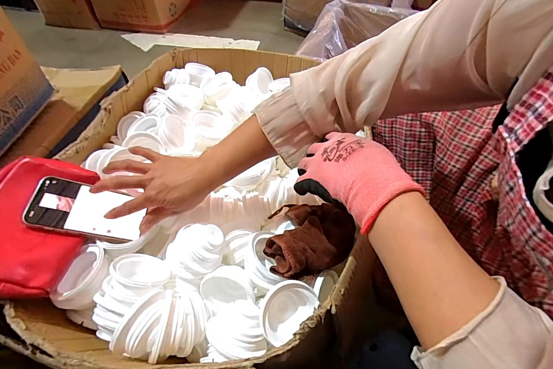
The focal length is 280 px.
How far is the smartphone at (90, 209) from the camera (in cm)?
39.5
